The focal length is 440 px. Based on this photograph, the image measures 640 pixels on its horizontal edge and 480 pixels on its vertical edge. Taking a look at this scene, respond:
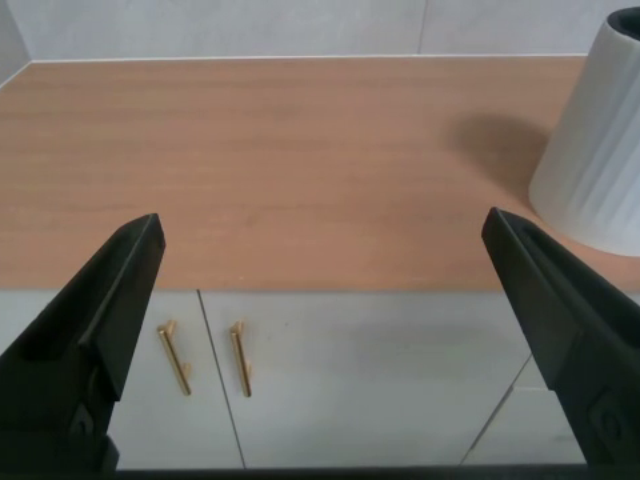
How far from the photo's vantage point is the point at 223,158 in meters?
0.59

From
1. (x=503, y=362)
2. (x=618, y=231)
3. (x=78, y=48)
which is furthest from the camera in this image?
(x=78, y=48)

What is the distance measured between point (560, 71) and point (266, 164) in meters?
0.64

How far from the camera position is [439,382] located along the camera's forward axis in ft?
2.02

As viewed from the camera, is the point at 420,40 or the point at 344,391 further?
the point at 420,40

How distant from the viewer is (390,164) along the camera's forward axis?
591 millimetres

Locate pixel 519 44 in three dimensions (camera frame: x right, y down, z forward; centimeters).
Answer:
(39.7, -39.1, 88.7)

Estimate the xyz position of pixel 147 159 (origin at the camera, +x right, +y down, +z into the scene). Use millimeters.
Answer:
(-240, -112, 586)

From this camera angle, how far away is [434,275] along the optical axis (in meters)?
0.44

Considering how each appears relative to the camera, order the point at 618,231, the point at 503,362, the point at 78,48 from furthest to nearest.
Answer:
the point at 78,48 → the point at 503,362 → the point at 618,231

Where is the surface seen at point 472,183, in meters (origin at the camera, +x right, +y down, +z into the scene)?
(0.194, -0.073, 0.564)

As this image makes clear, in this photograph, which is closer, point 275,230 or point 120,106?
point 275,230

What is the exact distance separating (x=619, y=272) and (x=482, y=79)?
1.640 feet

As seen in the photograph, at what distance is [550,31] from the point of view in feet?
2.86

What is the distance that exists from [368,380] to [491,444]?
37.2 cm

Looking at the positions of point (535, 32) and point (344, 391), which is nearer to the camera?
point (344, 391)

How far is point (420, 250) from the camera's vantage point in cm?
46.9

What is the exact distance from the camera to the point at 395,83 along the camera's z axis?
804 millimetres

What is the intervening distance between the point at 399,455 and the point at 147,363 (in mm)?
549

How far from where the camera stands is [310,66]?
0.86m

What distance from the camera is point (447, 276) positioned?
1.452 feet

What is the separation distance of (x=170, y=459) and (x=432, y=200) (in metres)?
0.74

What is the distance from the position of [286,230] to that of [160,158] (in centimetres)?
23.5
